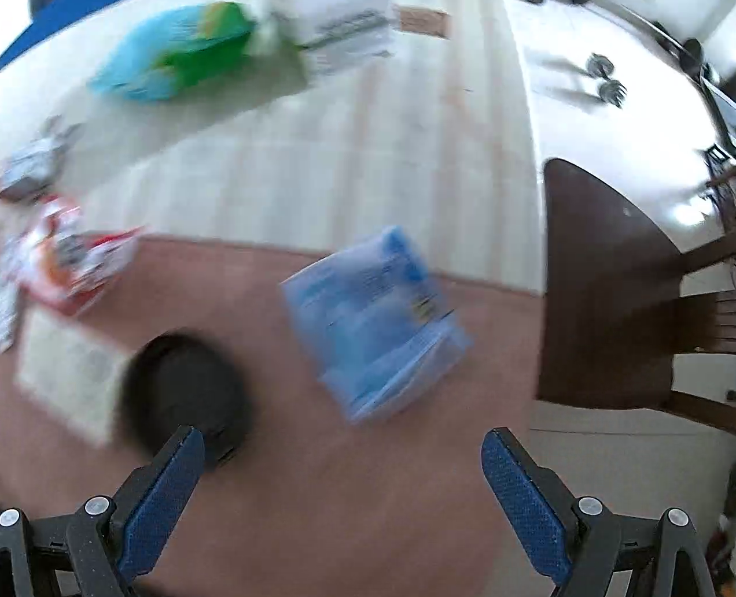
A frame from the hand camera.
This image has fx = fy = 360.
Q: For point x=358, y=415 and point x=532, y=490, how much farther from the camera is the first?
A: 5.4 in
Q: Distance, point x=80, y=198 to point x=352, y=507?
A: 13.5 in
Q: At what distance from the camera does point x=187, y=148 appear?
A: 9.7 in
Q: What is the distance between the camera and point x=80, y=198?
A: 9.4 in
